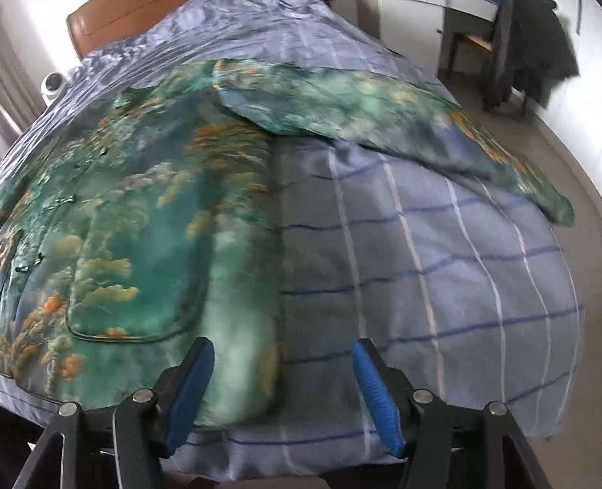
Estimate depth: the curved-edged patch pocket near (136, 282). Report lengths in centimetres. about 17.5 cm
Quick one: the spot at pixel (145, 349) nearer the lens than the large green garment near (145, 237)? yes
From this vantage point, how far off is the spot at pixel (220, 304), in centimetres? about 14.6 cm
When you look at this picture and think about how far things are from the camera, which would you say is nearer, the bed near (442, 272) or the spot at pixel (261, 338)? the spot at pixel (261, 338)
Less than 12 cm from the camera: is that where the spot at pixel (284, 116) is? no
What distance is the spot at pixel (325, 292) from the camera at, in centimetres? about 18.5 cm
